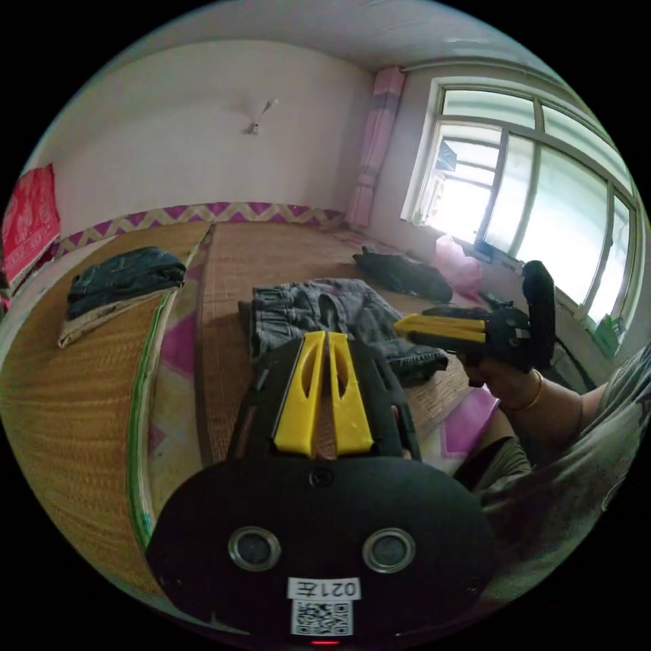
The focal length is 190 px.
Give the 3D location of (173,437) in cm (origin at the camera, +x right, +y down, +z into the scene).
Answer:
(-22.5, 15.3, 19.6)

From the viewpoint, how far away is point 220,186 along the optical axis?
1.23 meters

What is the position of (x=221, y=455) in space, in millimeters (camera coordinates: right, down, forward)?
(-140, 161, 195)

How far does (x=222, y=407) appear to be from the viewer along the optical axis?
25.0 centimetres

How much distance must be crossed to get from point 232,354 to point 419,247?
1.56 meters

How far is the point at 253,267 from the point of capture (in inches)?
25.82

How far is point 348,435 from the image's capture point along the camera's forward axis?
0.06 meters

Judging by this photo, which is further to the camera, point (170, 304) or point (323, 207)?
point (323, 207)

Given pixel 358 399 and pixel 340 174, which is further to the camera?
pixel 340 174

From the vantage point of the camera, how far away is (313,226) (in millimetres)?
1638

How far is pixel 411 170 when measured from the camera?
1159mm

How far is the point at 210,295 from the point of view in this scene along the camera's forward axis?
0.46m

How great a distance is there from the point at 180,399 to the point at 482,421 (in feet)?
1.97

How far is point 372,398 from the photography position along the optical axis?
0.255 feet

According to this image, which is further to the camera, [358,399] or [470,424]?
[470,424]

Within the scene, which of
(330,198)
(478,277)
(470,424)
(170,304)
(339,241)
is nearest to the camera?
(470,424)

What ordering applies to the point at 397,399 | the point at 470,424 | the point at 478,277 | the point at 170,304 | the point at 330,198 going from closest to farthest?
the point at 397,399
the point at 470,424
the point at 170,304
the point at 478,277
the point at 330,198

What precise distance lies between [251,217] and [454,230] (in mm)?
1771

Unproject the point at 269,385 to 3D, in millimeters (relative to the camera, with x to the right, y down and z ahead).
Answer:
(-27, 25, 83)

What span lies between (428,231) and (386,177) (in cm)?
67.6

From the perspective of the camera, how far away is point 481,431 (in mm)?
298

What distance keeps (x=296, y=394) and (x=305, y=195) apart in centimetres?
206.0

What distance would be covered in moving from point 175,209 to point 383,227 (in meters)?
1.90
